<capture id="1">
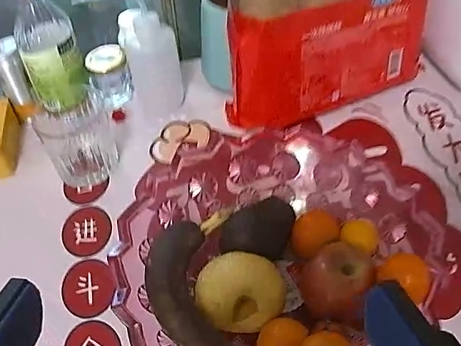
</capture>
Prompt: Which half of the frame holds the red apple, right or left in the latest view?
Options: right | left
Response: right

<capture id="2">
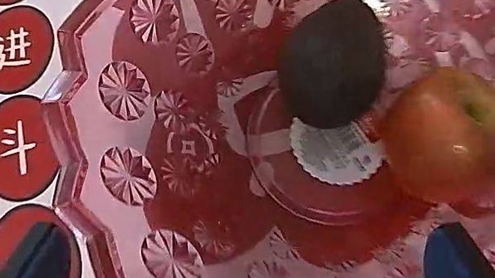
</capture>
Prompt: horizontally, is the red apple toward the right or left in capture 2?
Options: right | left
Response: right

